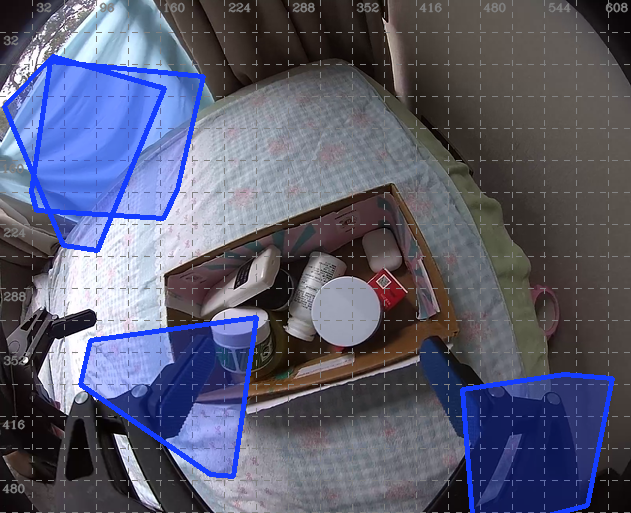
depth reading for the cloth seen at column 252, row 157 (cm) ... 42.9
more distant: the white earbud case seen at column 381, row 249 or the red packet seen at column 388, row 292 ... white earbud case
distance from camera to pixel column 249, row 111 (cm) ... 48.5
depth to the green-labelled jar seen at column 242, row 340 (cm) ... 24.1
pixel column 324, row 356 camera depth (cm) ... 30.1
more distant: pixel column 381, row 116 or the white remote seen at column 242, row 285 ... pixel column 381, row 116
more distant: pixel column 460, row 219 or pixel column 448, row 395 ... pixel column 460, row 219
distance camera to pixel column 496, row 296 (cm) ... 26.0
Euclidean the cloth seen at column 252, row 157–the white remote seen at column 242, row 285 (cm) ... 28.8
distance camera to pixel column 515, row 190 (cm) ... 35.9
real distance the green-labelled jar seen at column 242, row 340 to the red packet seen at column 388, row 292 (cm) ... 16.8
